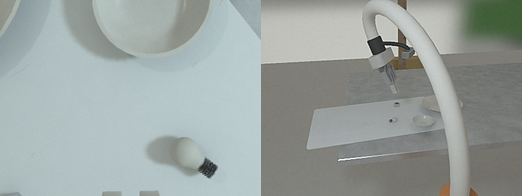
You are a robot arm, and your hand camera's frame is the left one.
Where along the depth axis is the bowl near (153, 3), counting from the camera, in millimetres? It's roughly 254 mm from the lens.
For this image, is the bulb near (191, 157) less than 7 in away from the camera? No
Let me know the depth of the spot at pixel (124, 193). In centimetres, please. It's 26.5 cm away.
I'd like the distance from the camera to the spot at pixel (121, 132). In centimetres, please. Looks like 26.4 cm.
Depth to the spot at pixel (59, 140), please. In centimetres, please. Estimated at 26.9 cm.
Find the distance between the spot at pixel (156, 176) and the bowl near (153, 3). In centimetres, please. ~12.9 cm
